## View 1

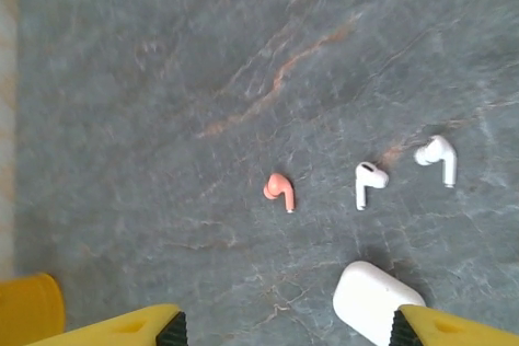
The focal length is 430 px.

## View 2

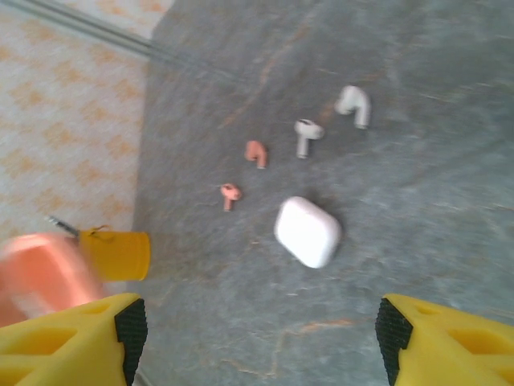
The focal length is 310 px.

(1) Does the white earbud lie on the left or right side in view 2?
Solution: right
